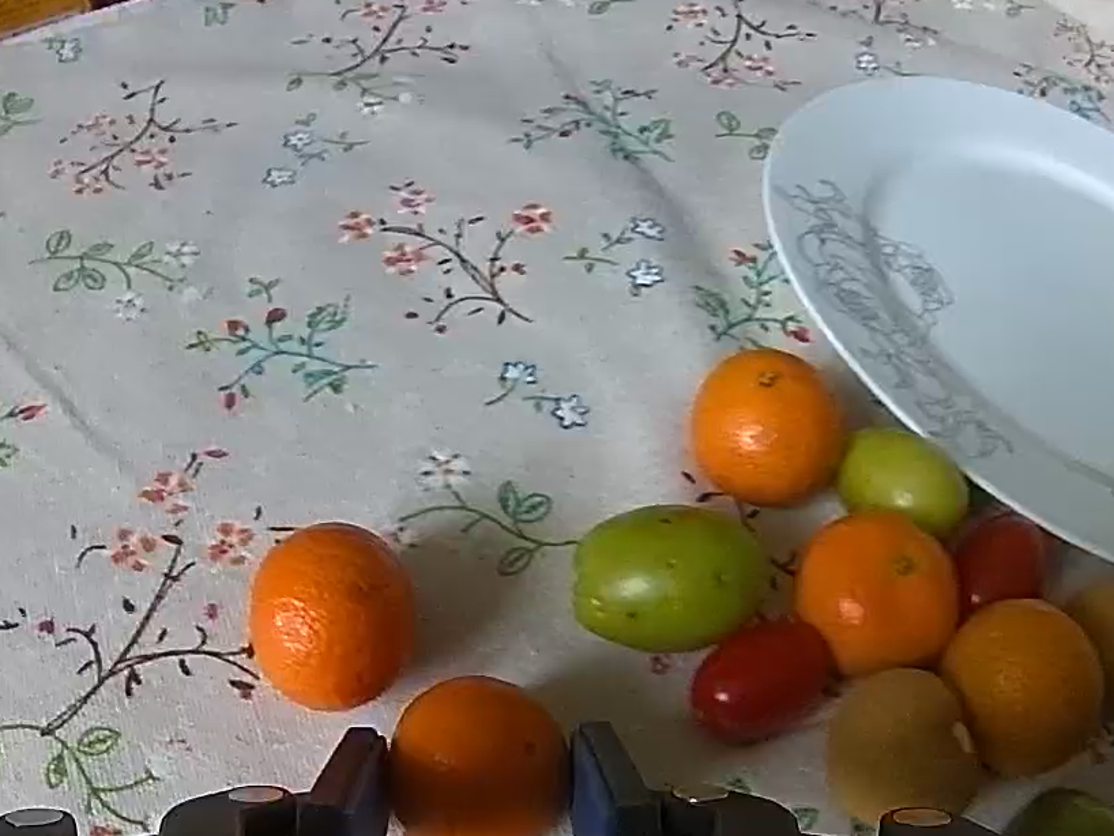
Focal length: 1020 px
Scrolling through this picture from its lower end, which of the green fruit at column 662, row 576 or the small tan round fruit at column 896, row 742 do you come across first?
Answer:
The small tan round fruit.
If the arm reached for the image centre instead of the small tan round fruit at column 896, row 742, which way would it need to shift to reach the small tan round fruit at column 896, row 742, left or right?
Answer:
Right.
If you traced a finger across the picture starting from its right side, would it hit the small tan round fruit at column 896, row 742 after the green fruit at column 662, row 576?
Answer:
No.
